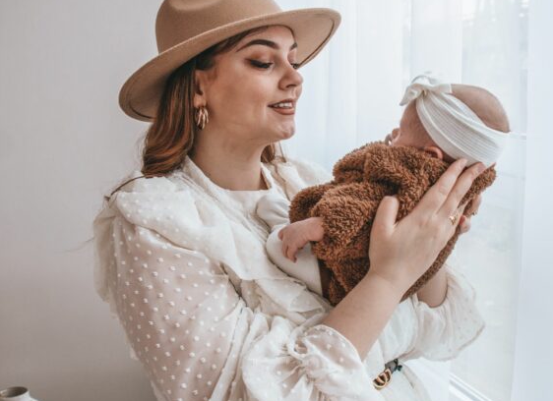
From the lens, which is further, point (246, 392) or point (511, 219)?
point (511, 219)

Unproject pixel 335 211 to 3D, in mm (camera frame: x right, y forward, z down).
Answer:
(95, 881, 18)

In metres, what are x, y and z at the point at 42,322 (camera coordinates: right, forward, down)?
(-1.06, 2.59, 0.56)

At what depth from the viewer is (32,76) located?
2470mm

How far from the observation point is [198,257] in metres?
0.94

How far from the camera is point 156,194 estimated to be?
103 centimetres

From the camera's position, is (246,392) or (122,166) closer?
(246,392)

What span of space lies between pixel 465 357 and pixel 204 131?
77 cm

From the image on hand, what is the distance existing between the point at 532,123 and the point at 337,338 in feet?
1.58

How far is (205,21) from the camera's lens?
1.13 m

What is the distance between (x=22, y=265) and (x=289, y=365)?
6.66 ft

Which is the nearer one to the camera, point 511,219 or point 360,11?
point 511,219

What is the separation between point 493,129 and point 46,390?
2451 millimetres

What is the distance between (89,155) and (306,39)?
158 cm

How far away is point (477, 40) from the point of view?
108 cm

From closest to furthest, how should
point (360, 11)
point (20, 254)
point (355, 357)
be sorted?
point (355, 357)
point (360, 11)
point (20, 254)

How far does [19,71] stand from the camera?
8.04 ft

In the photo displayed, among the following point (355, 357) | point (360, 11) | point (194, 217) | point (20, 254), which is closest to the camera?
point (355, 357)

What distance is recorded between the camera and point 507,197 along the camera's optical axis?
41.1 inches

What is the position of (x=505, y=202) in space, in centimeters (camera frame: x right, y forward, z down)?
(45, 105, 1)

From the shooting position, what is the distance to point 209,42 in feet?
3.59

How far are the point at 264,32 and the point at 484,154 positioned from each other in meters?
0.52

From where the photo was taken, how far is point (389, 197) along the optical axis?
2.98 feet
